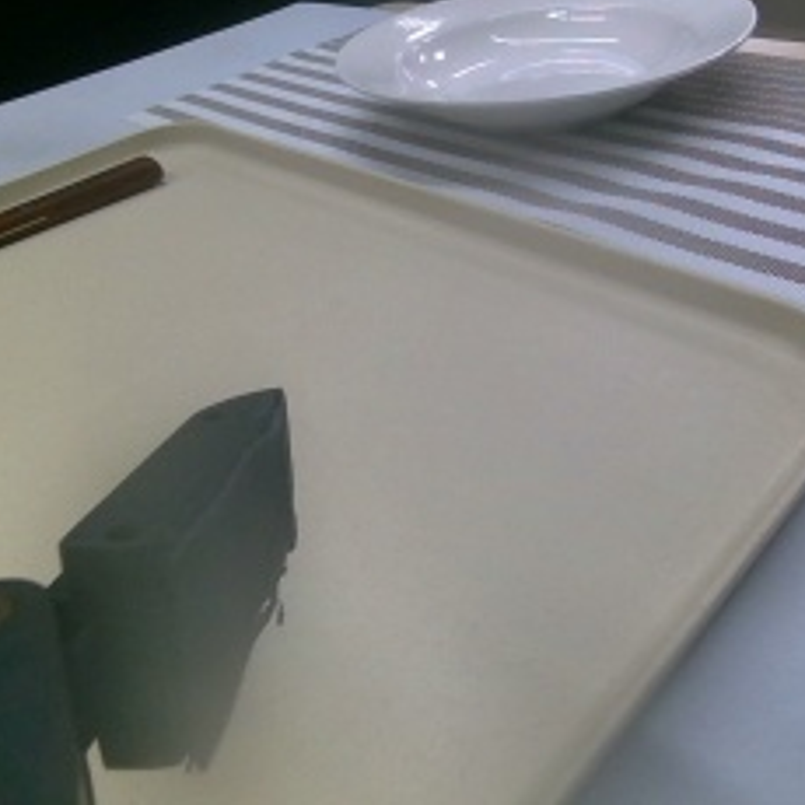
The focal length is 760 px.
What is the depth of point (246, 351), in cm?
24.7
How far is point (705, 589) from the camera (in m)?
0.156
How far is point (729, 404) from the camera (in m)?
0.200
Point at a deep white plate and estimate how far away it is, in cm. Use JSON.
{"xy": [530, 57], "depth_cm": 43.9}
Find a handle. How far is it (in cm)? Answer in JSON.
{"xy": [134, 176], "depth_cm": 35.8}
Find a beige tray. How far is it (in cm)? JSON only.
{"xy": [565, 407], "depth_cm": 20.8}
